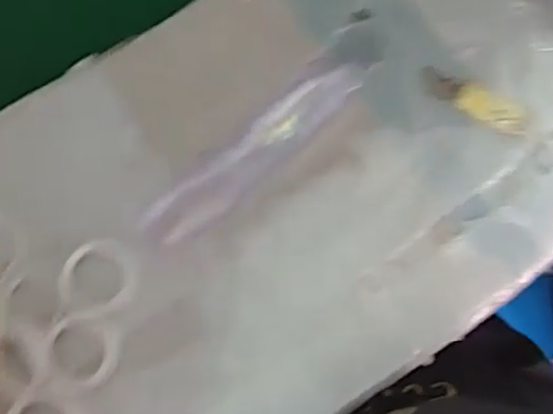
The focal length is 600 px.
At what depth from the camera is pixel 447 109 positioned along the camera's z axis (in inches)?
17.89

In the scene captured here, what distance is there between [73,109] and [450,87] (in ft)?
0.977

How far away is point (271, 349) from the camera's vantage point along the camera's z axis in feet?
1.448

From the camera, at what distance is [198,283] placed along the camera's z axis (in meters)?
0.455

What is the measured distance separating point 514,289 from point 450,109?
0.144 metres

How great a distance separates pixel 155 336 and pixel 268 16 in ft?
0.859

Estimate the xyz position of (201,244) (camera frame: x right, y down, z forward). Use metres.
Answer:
(-0.055, 0.028, 0.460)

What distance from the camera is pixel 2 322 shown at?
448mm

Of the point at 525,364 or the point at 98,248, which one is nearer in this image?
the point at 98,248

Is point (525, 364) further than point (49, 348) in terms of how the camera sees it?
Yes

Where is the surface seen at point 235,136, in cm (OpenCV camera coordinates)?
(-3.1, -5.5, 47.5)

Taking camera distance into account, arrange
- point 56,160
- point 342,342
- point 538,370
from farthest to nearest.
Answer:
point 538,370
point 56,160
point 342,342

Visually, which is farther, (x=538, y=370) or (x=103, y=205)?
(x=538, y=370)

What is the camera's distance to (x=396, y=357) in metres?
0.422

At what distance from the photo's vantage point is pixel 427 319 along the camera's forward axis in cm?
42.3

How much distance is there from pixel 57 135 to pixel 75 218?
0.239 ft

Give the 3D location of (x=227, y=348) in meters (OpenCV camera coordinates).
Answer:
(-0.035, 0.103, 0.445)

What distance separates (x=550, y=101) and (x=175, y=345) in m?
0.334

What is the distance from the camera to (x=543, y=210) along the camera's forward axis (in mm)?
431

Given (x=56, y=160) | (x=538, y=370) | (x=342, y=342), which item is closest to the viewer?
(x=342, y=342)

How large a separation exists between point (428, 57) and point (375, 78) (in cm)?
4.5

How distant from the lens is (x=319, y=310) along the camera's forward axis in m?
0.440

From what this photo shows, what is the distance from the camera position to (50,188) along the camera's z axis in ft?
1.566
